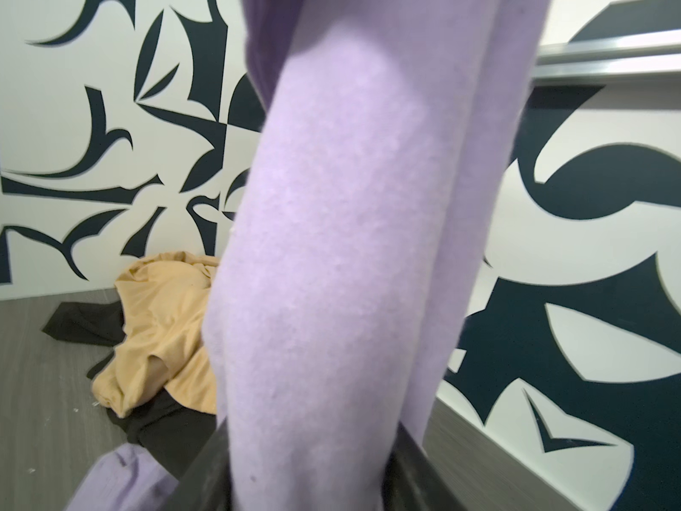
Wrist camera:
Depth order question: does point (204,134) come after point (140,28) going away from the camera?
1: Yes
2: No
1: Yes

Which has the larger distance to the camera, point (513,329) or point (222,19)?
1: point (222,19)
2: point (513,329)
1: point (222,19)

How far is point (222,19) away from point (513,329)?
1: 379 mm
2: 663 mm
2: 663 mm

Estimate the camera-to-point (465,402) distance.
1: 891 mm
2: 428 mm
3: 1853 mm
2: 428 mm

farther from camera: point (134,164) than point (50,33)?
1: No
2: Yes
2: Yes

